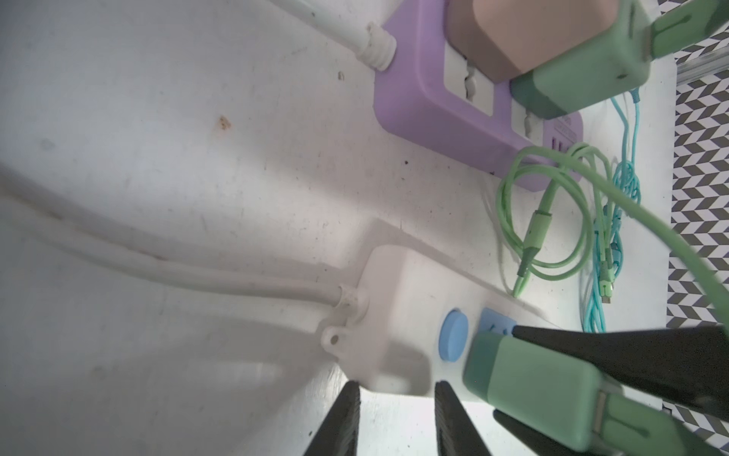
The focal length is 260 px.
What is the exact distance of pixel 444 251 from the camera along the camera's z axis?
5.73 inches

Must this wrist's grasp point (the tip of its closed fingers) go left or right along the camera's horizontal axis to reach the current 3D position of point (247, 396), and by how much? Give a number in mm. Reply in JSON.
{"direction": "left", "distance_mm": 51}

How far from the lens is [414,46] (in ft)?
0.32

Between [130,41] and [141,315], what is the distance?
0.07 metres

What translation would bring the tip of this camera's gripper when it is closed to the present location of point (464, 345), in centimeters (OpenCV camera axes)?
(3.1, -1.4, 1.4)

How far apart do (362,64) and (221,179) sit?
76mm

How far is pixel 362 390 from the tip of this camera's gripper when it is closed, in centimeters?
2.7

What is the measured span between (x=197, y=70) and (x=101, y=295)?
2.64 inches

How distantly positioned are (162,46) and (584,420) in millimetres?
169

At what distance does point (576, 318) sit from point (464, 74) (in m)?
0.25

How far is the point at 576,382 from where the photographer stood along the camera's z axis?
0.284 feet

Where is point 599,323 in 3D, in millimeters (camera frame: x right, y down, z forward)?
(214, 69, 265)

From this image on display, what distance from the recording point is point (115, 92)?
0.07 metres

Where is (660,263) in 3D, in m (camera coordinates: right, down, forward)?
(0.520, 0.019, 0.494)

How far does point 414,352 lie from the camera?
0.307ft

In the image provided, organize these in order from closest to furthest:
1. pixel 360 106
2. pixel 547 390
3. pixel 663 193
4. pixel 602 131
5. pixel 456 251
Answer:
pixel 547 390 < pixel 360 106 < pixel 456 251 < pixel 602 131 < pixel 663 193

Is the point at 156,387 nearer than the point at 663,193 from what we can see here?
Yes

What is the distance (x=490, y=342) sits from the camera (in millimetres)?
110

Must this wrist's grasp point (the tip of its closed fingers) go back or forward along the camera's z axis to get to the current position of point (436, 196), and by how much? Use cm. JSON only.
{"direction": "forward", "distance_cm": 4.8}

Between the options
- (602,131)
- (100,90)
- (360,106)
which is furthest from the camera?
(602,131)

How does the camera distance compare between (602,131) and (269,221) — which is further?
(602,131)

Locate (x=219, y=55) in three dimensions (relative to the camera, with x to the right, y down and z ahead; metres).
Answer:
(-0.057, -0.059, 0.083)

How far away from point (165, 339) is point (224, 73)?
0.08m

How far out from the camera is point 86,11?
0.07 metres

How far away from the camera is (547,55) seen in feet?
0.34

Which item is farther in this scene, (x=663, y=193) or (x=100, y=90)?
(x=663, y=193)

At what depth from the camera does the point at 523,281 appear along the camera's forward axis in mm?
182
